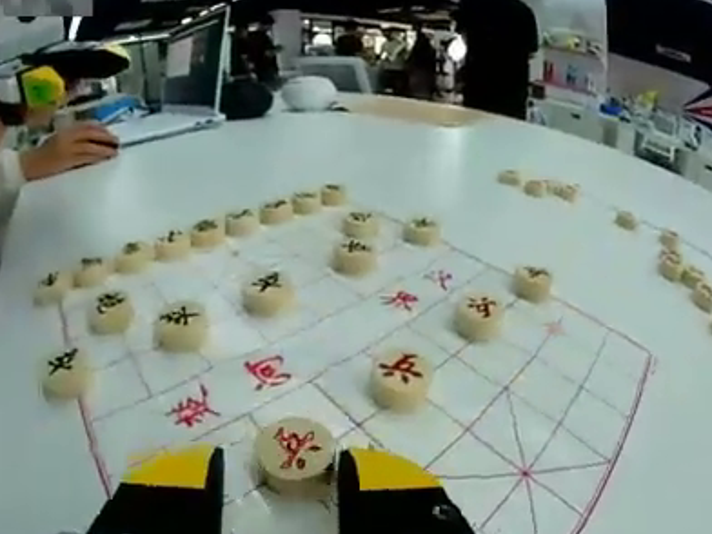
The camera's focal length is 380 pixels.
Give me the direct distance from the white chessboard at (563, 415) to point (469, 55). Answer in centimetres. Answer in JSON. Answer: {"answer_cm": 243.4}
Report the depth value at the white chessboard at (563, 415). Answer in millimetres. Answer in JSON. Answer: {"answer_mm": 142}
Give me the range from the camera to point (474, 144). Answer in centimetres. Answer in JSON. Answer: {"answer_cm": 61.1}
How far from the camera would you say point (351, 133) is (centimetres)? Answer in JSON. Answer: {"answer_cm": 63.9}
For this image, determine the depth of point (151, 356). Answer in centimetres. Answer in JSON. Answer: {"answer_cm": 15.9}
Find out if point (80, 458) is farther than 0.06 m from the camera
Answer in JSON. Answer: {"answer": true}
